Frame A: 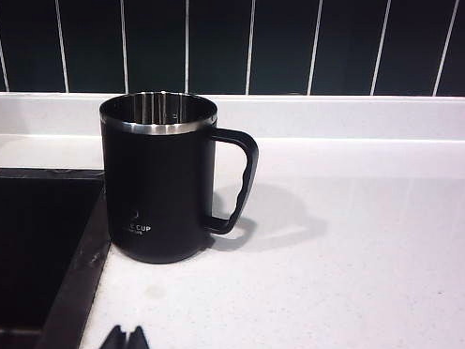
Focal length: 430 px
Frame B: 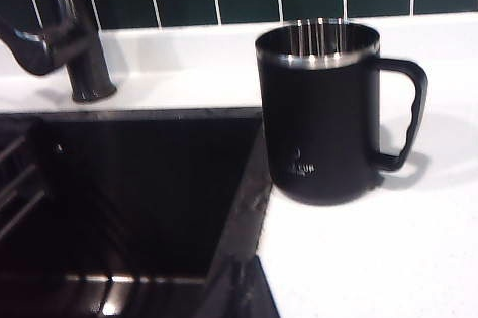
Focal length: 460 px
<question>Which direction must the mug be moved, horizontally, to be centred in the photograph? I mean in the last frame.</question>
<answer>Left</answer>
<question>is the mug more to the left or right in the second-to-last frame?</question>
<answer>Left</answer>
